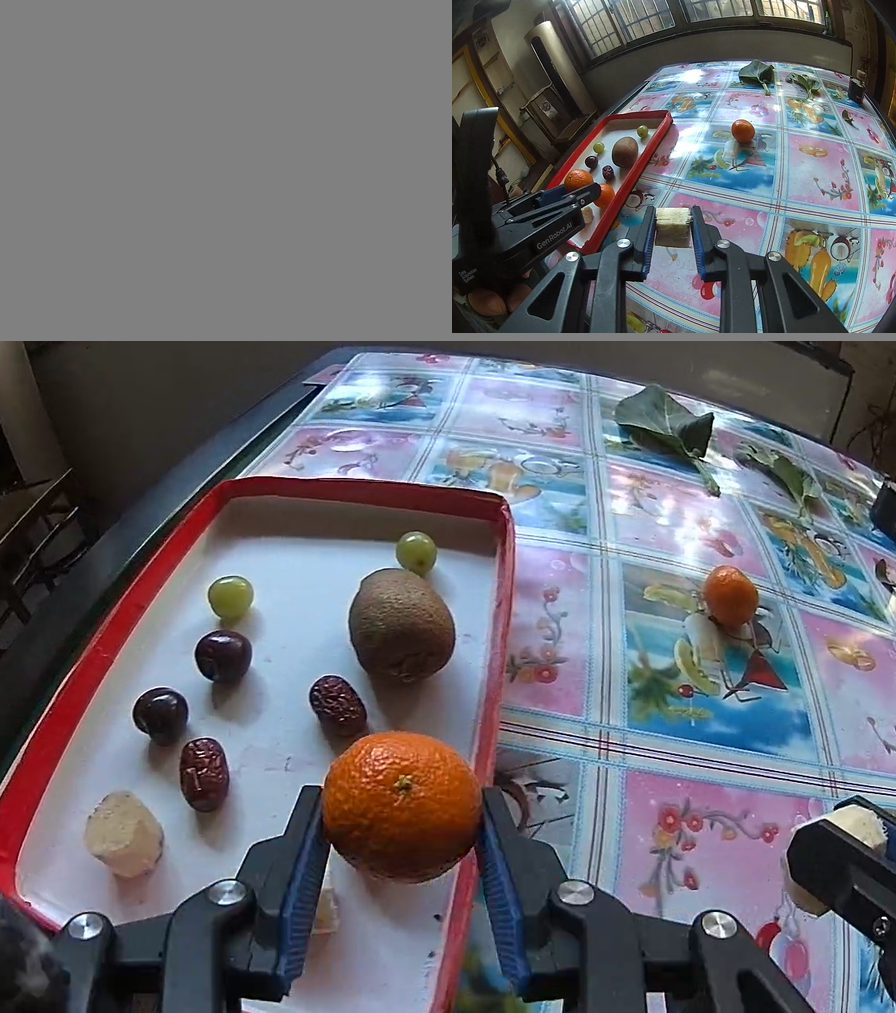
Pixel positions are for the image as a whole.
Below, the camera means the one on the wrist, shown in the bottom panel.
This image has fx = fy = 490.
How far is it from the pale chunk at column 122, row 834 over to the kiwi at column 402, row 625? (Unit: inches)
5.6

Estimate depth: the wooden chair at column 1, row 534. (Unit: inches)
35.5

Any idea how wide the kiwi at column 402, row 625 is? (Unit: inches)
1.8

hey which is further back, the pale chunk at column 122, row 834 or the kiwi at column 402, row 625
kiwi

